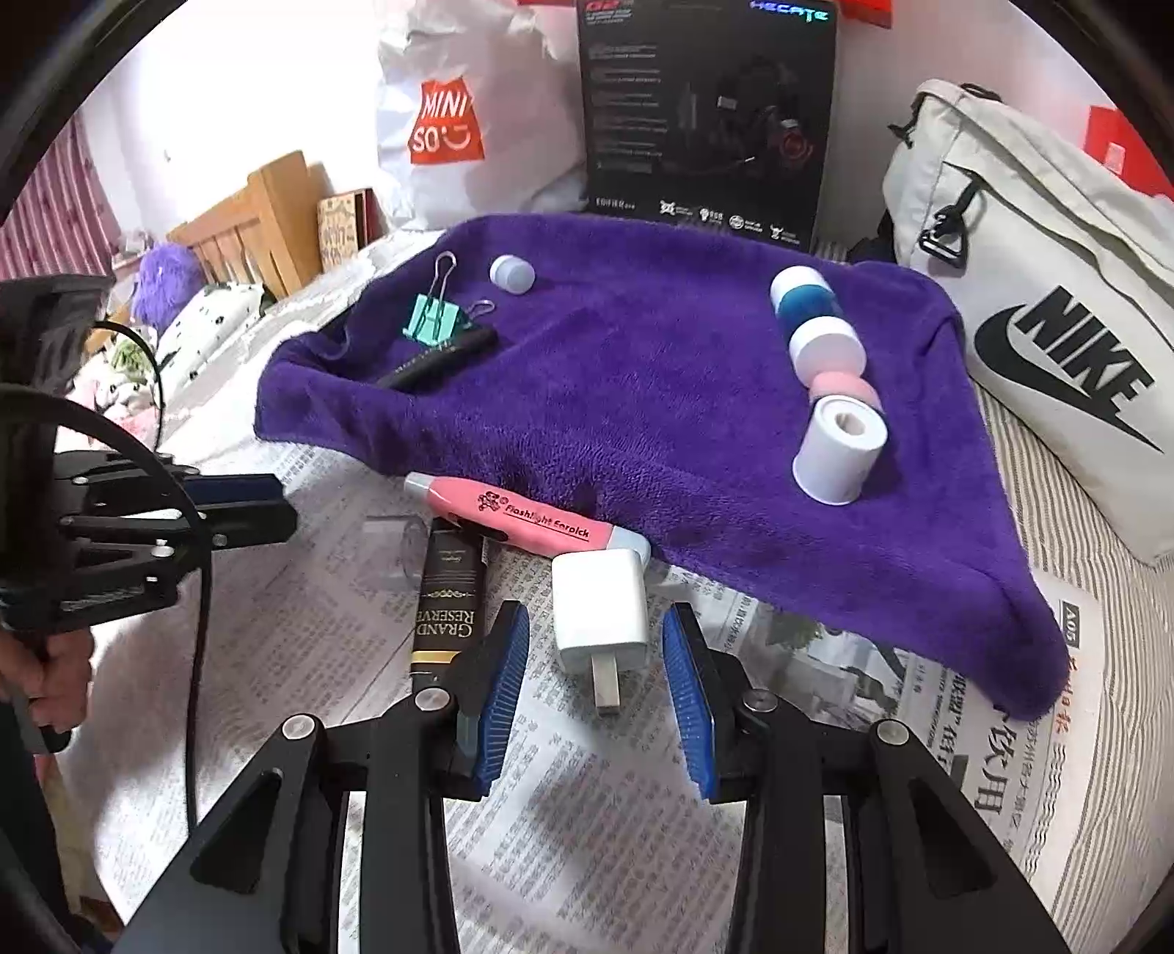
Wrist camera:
[request] What is the distance between the camera and the white charger plug? Report lengths in centimeters. Roughly is fine. Don't use digits.
[reply] Twelve centimetres.
